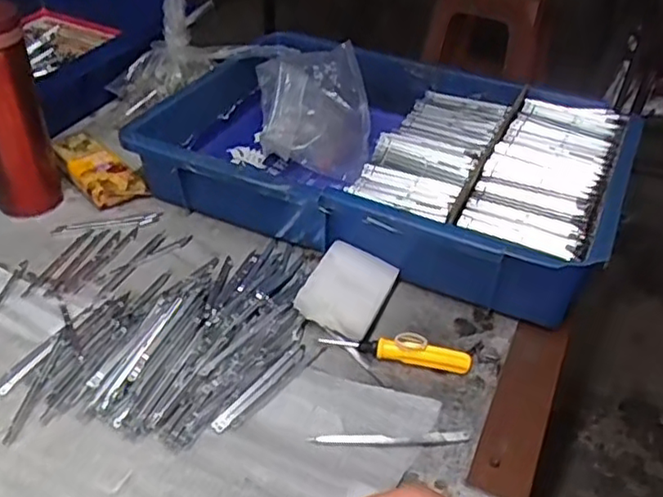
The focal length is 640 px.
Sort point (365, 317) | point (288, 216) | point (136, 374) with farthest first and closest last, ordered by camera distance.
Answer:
point (288, 216), point (365, 317), point (136, 374)

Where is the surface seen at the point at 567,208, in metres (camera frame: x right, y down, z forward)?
(0.191, -0.033, 0.515)

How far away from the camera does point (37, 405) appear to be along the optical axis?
43.0 cm

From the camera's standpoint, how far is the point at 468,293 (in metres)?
0.51

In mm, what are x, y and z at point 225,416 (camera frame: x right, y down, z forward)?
(-72, 113, 430)

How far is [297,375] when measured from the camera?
463mm

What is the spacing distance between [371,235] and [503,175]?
0.432ft

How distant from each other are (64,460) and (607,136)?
520 millimetres

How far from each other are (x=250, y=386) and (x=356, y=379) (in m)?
0.08

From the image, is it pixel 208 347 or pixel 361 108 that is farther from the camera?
pixel 361 108

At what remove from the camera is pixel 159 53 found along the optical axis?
2.363ft

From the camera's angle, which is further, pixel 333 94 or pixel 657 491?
pixel 657 491

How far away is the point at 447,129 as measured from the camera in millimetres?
629

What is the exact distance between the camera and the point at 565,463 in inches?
43.48

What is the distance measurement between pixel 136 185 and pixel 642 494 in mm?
971

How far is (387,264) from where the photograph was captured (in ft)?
1.74

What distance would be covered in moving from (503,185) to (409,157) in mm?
94

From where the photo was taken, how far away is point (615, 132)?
1.940ft

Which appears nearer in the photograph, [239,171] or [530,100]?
[239,171]

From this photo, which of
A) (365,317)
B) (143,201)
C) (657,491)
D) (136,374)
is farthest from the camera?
(657,491)

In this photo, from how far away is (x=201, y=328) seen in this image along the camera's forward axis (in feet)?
1.54

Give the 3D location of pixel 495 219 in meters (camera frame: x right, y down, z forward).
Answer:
(0.129, -0.023, 0.502)

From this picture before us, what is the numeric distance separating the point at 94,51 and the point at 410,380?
0.59m
